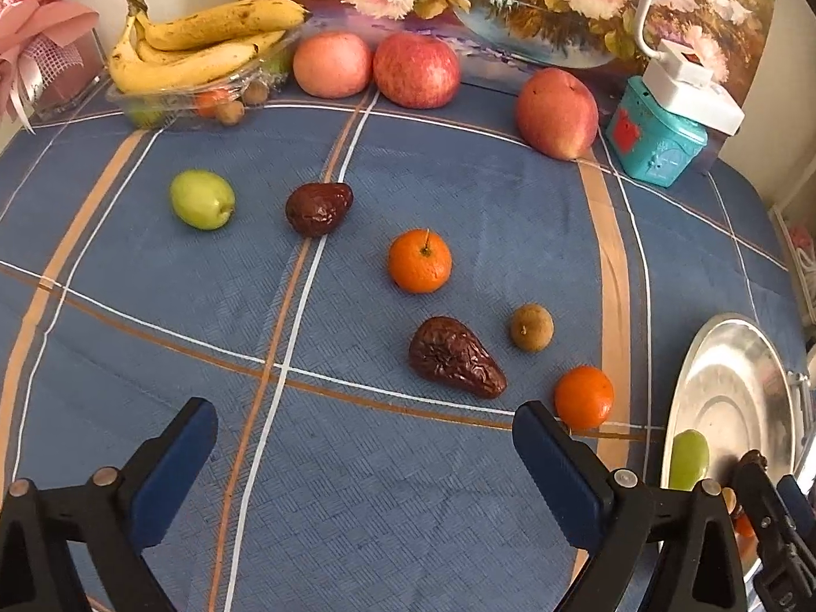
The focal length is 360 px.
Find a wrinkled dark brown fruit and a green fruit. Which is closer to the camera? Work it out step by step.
Wrinkled dark brown fruit: pixel (444, 352), depth ≈ 16.7 cm
Green fruit: pixel (203, 197), depth ≈ 21.0 cm
Compare the depths: 16.7 < 21.0
Answer: wrinkled dark brown fruit
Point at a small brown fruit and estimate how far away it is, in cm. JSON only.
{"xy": [531, 328], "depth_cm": 17.9}
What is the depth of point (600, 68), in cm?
24.4
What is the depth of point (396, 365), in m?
0.192
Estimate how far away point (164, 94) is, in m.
0.240
